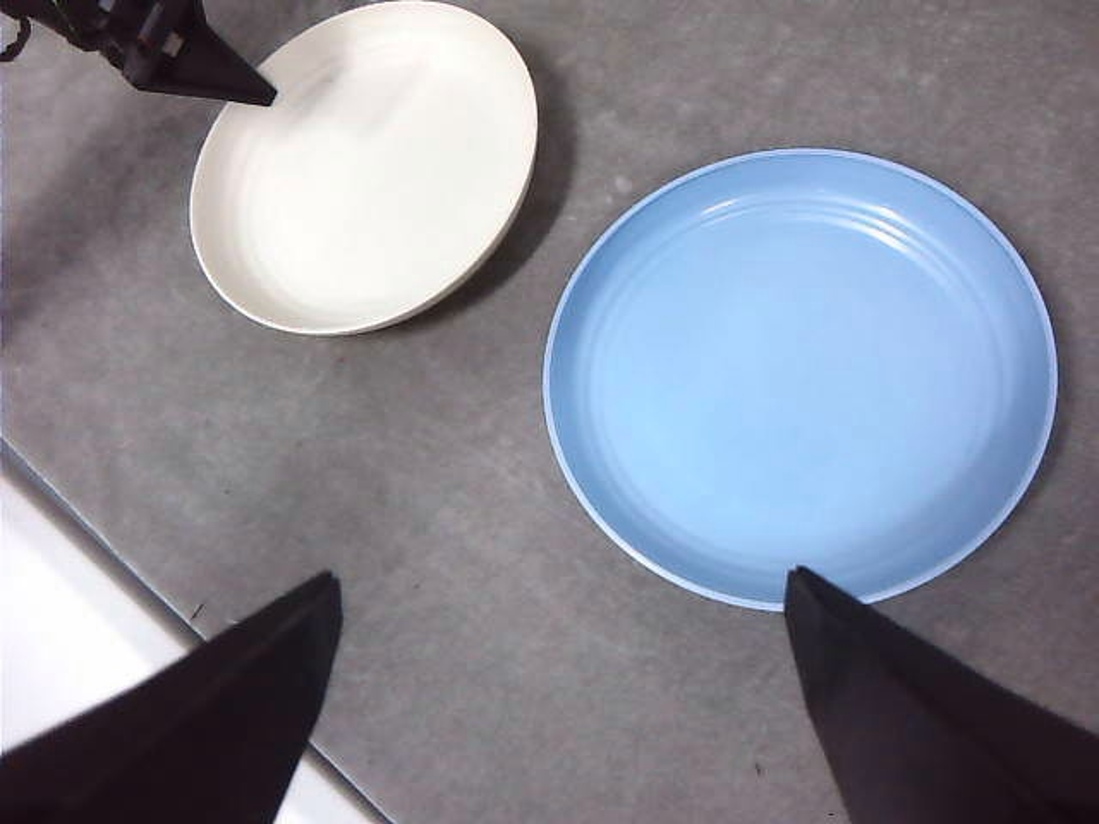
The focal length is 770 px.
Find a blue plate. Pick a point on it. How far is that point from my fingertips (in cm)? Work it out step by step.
Where the fingertips would meet: pixel (569, 595), depth ≈ 12.3 cm
Blue plate: pixel (802, 359), depth ≈ 33.4 cm
Forward = object depth − fingertip depth = 33.4 − 12.3 = 21.1 cm
Right of the fingertips ≈ 10.2 cm
Down from the fingertips ≈ -5.1 cm
Distance = √(forward² + right² + down²) = √(21.1² + 10.2² + (-5.1)²) = 24.0 cm
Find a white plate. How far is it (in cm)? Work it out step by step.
Location: (349, 201)
Opposite edges: (232, 303), (500, 35)
Apparent size = √((500 − 232)² + (303 − 35)²) = 379 px
Real size ≈ 19.8 cm
Depth = focal length × real size / apparent size = 770 × 19.8 / 379 = 40.2 cm
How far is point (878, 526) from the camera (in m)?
0.30
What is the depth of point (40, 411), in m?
0.44
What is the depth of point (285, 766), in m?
0.10
